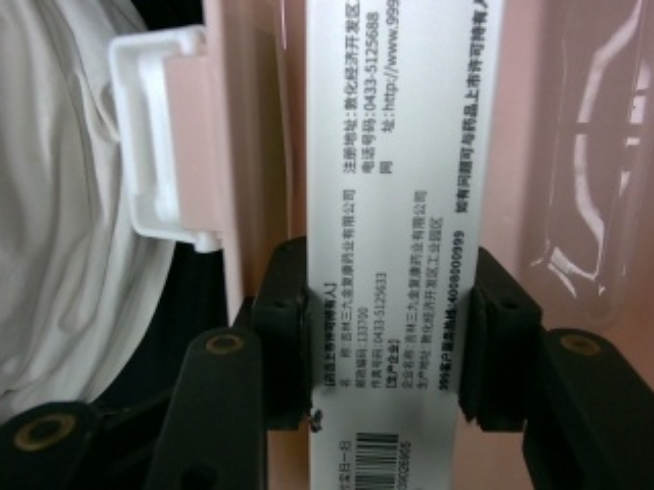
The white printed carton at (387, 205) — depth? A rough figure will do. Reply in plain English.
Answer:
Roughly 0.06 meters.
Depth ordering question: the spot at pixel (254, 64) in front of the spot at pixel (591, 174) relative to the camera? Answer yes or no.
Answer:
Yes
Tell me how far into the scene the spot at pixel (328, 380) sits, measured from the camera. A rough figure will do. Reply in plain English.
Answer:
Roughly 0.07 meters from the viewpoint.
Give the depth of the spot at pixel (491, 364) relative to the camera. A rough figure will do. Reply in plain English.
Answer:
Approximately 0.07 meters.
